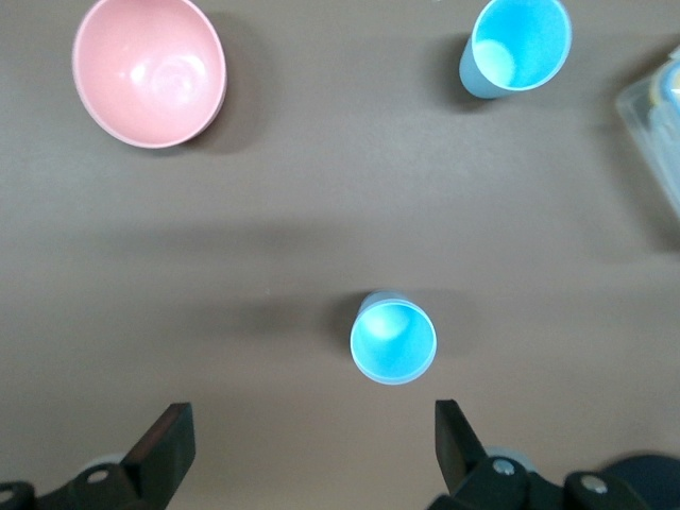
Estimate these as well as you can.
**Question:** In the approach direction, what's the distance between the fingertips and the blue cup at (393, 339)?
[a] 27.2 cm
[b] 16.1 cm
**Answer:** a

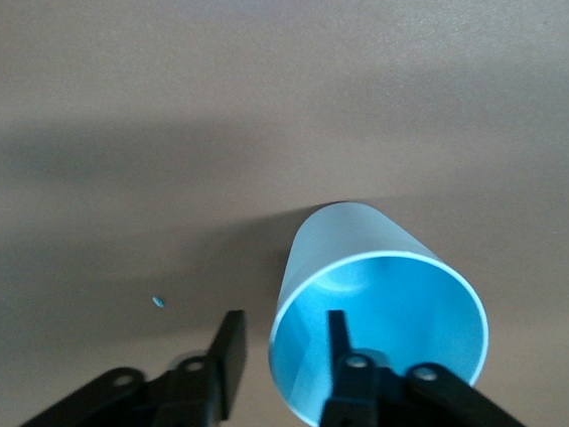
**Question:** In the approach direction, what's the distance between the fingertips and the blue cup at (413, 311)?
**Answer:** 1.1 cm

